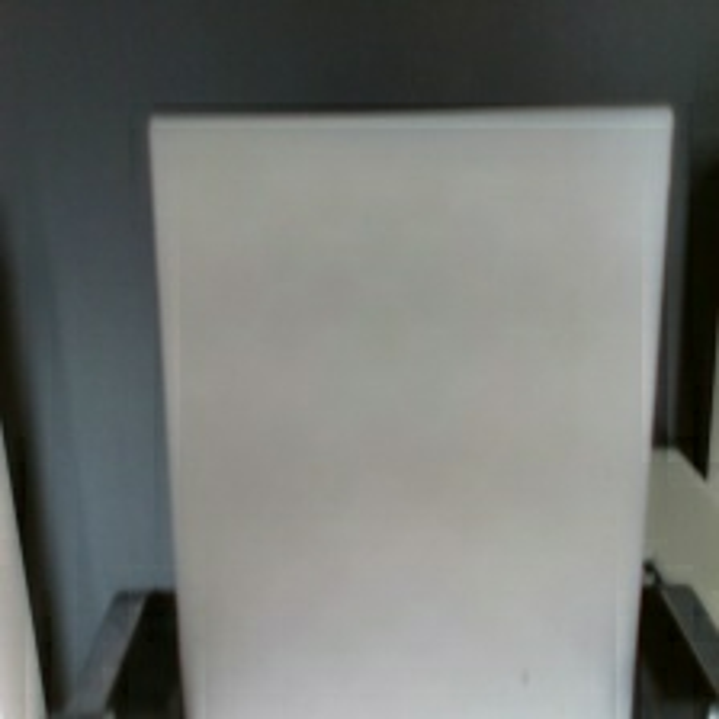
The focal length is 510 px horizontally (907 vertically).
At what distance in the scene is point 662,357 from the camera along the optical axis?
0.25m

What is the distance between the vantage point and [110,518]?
25.8cm

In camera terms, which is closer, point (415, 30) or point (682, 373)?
point (415, 30)

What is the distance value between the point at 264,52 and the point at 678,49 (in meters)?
0.19

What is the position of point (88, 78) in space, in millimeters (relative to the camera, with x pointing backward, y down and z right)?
(-222, -67, -120)

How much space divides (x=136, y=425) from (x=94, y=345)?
0.094ft

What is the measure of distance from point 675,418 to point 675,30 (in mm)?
107

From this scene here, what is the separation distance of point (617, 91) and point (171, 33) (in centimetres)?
19.9

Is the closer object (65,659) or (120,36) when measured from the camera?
(120,36)

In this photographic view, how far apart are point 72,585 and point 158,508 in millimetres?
53

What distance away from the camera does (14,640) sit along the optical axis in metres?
0.26

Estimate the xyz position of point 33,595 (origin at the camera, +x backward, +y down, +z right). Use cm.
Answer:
(-26.3, 7.1, -17.2)

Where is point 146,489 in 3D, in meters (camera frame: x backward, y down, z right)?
(-0.256, 0.038, -0.110)

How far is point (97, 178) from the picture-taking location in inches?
9.02

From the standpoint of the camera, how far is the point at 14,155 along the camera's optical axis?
0.23m

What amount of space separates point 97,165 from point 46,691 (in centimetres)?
16.5

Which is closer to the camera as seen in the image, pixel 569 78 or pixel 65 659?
pixel 569 78

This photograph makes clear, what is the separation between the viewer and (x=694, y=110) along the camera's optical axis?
0.771 feet

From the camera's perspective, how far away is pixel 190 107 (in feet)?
0.74

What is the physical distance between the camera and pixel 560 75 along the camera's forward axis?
0.23 metres

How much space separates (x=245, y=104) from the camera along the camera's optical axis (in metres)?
0.23
